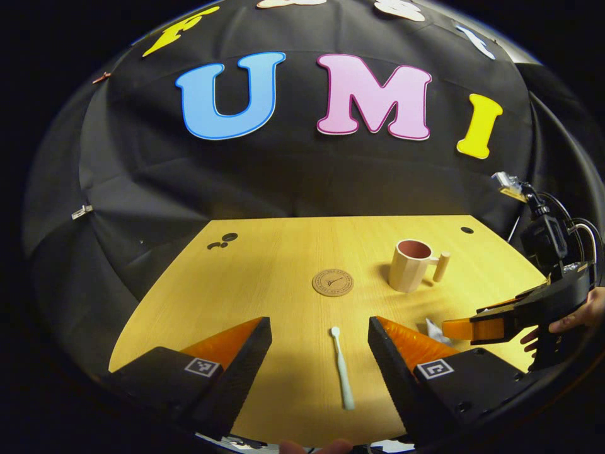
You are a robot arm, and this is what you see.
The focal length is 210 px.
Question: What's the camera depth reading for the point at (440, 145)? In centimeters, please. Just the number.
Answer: 50.7

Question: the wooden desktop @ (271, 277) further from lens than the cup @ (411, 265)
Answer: Yep.

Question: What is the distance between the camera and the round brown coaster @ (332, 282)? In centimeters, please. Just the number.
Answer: 41.5

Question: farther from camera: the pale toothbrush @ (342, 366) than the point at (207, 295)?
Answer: Nope.

